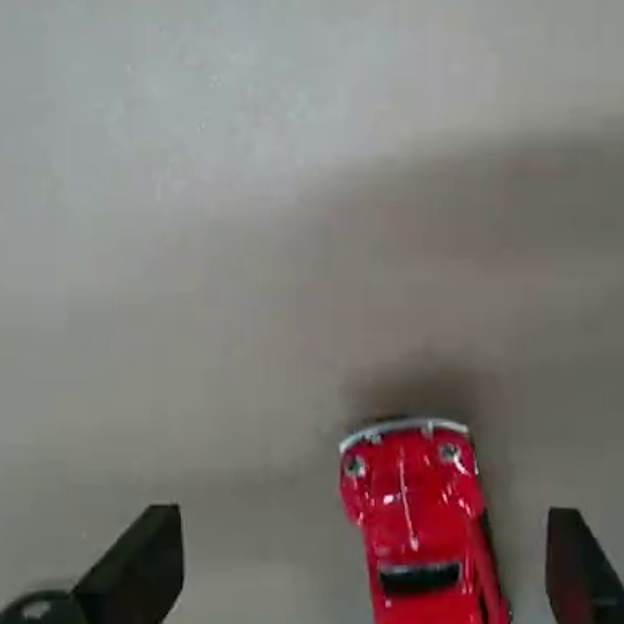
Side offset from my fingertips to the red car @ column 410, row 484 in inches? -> Right 0.4 in
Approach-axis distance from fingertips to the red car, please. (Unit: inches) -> 1.4 in
